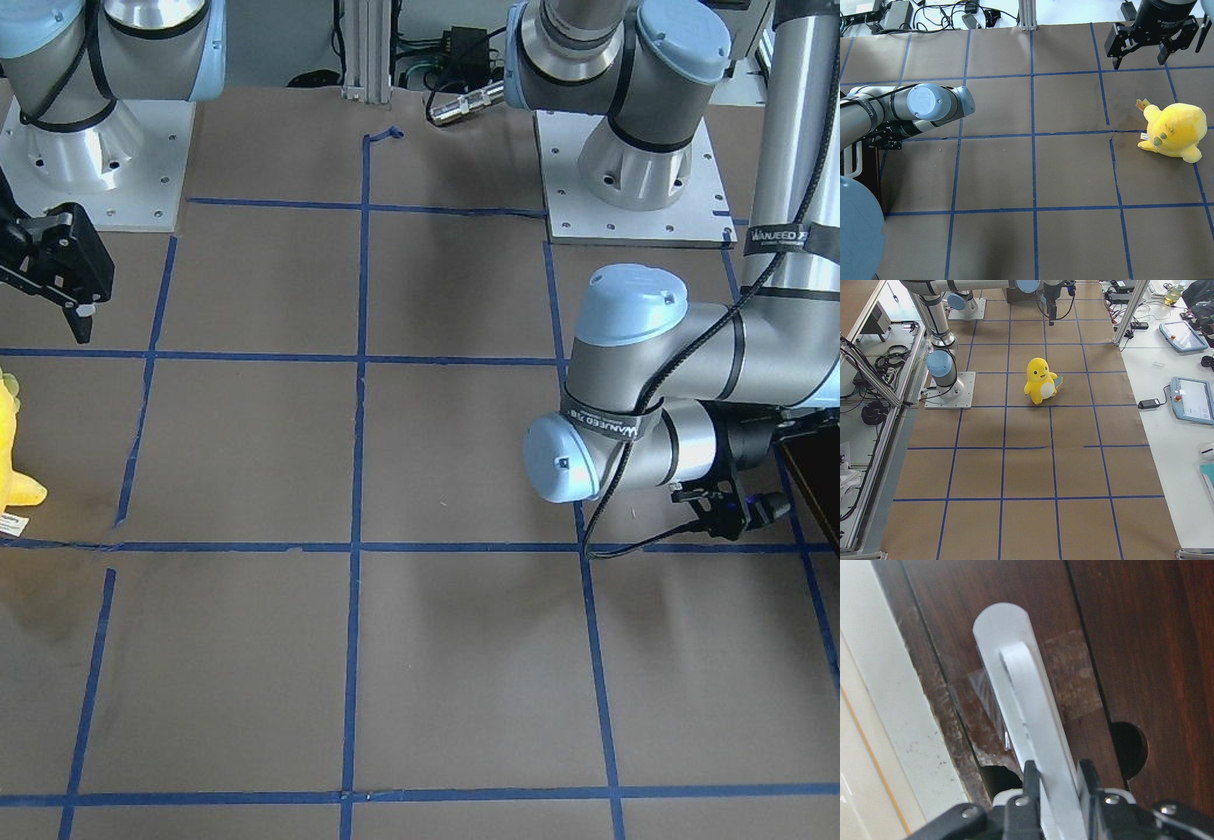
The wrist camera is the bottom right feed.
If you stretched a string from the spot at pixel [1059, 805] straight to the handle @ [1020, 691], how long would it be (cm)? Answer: 5.9 cm
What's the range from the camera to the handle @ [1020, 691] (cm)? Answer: 13.7 cm
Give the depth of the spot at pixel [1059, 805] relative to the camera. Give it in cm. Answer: 14.5 cm
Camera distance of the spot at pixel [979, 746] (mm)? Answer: 166 mm
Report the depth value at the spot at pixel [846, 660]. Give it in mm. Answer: 156 mm
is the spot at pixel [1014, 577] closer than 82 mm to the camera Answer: No
